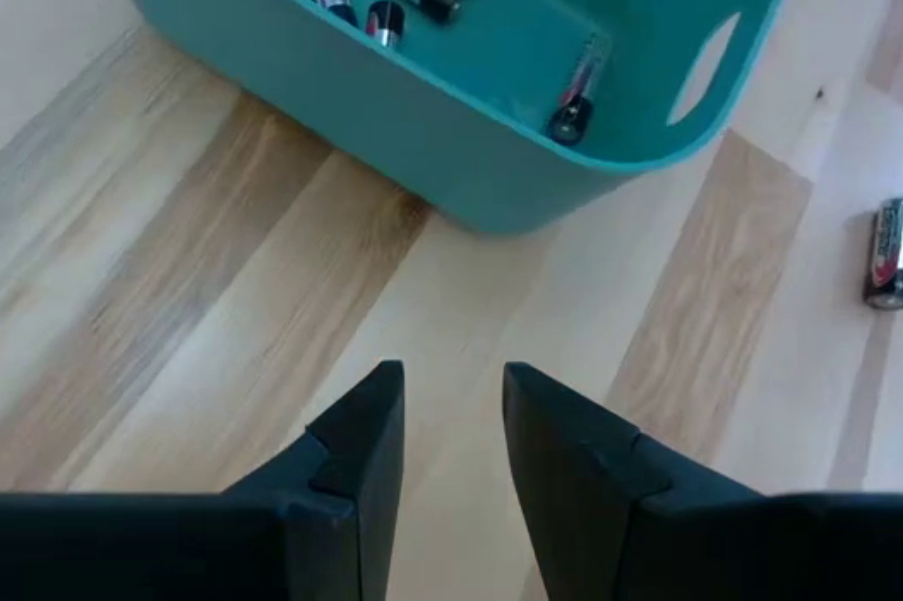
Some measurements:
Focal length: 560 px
Looking through the camera, the battery seen at <898, 225> is about 229 mm away.
For the fingers to line up with the battery seen at <898, 225>, the hand should shift 196 mm to the right.
